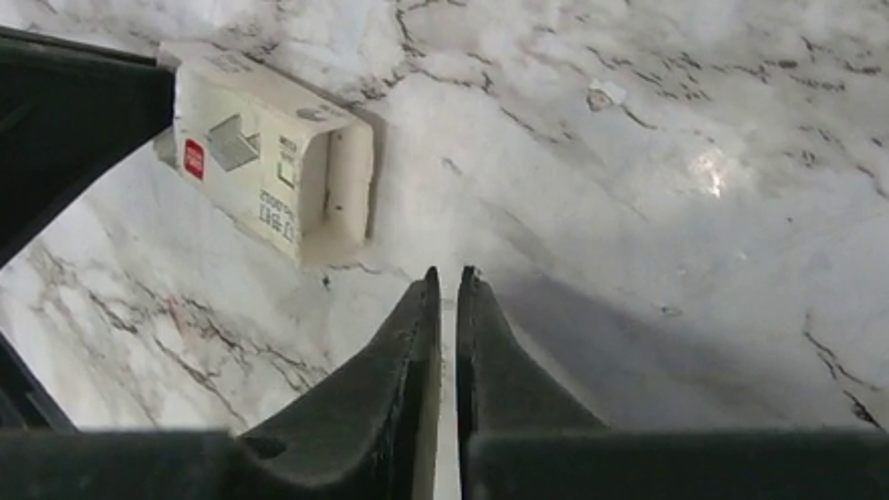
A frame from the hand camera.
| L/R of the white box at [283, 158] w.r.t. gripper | left |
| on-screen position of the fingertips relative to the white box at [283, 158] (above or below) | below |
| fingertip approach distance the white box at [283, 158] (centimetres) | 3 |
